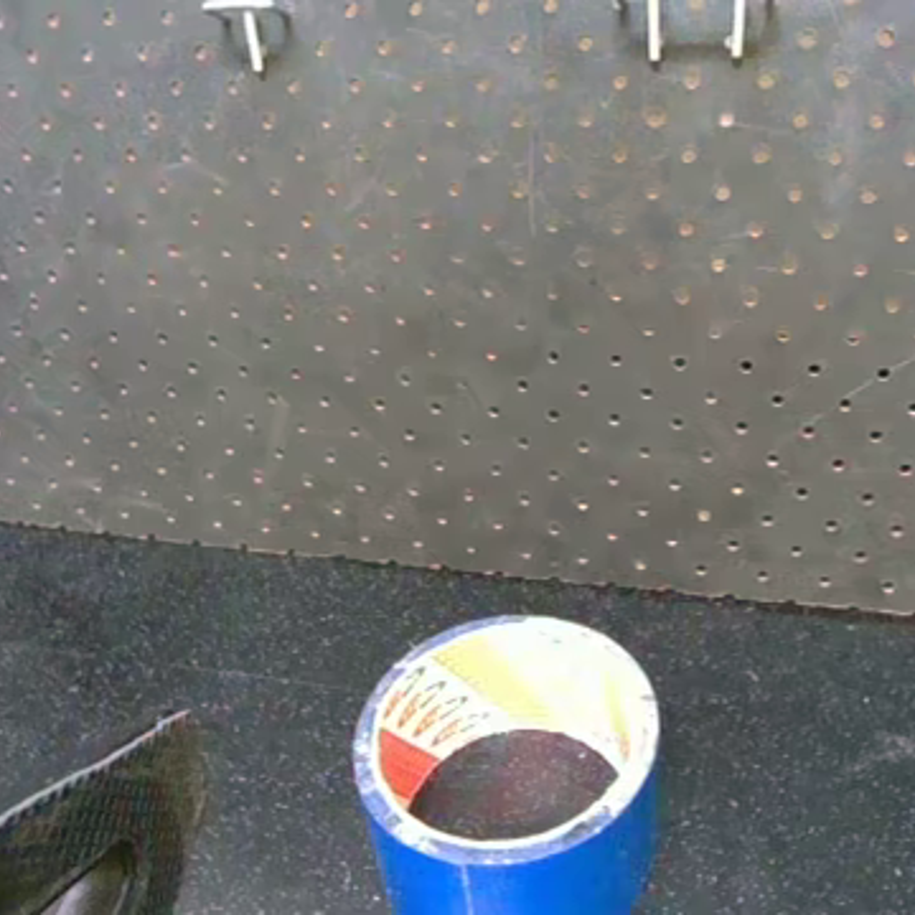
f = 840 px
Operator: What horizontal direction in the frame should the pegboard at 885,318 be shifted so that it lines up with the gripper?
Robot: left
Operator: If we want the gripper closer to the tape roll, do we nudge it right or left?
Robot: left
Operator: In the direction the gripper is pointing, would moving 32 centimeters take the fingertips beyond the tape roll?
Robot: yes
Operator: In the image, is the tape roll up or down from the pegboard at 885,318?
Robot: down
